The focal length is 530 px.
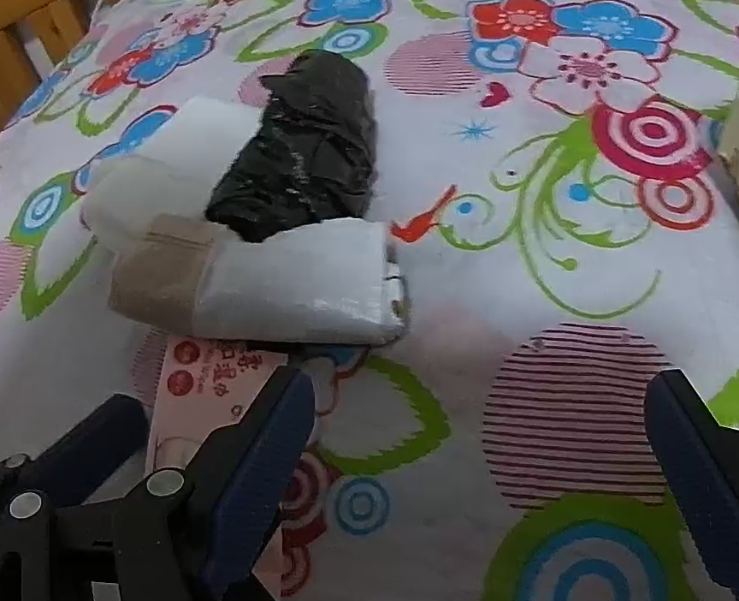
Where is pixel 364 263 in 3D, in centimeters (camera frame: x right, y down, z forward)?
(-0.1, -1.0, 15.0)

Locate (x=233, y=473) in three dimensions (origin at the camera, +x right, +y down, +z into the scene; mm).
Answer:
(-24, 30, 86)

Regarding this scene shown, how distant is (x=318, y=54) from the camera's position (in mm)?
206

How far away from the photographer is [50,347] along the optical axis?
19.7 cm

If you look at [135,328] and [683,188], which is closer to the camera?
[683,188]

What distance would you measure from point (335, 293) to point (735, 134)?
0.137 m

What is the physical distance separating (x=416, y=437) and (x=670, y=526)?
2.81 inches

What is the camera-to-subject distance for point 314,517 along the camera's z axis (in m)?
0.135

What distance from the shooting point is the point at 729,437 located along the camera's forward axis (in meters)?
0.073

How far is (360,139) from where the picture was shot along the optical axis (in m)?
0.191

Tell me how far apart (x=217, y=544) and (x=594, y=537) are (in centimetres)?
8.9

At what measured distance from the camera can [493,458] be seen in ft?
0.433

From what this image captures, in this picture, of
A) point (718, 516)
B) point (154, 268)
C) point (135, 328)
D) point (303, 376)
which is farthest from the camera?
point (135, 328)

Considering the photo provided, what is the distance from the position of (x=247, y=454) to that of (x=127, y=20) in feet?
1.632

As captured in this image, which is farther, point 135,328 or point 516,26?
point 516,26

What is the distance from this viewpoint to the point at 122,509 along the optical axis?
0.076 metres

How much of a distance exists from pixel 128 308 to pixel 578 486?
136 millimetres

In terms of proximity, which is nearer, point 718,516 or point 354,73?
point 718,516

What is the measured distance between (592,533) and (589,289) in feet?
0.244

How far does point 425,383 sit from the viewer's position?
5.88 inches

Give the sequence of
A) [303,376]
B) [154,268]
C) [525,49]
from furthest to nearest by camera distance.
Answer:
[525,49] > [154,268] > [303,376]

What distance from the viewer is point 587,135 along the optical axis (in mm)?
190

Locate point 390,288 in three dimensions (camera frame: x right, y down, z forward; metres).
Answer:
(0.006, -0.003, 0.151)
